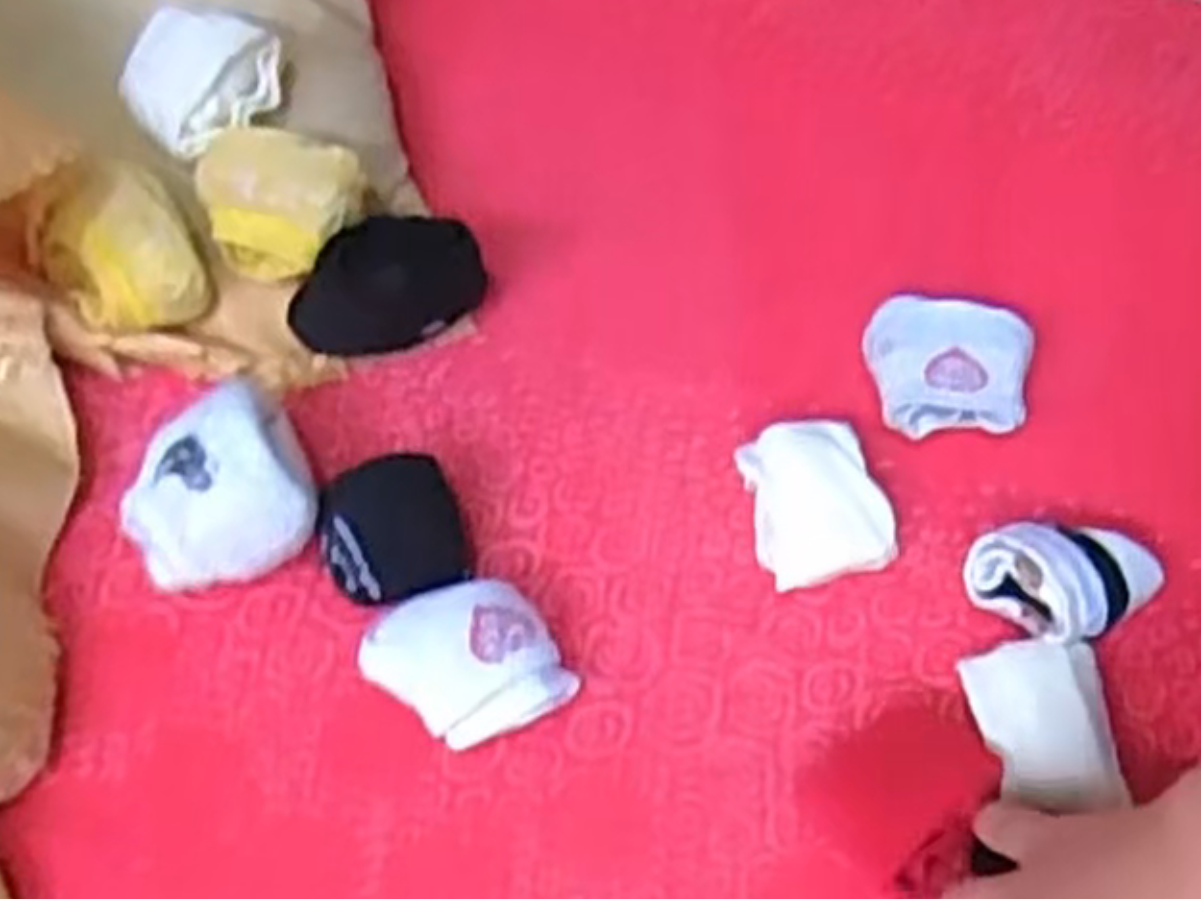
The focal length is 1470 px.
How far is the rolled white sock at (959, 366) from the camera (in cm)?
68.9
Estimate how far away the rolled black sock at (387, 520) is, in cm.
62.0
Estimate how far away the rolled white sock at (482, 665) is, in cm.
59.3
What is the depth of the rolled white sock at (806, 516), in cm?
64.6
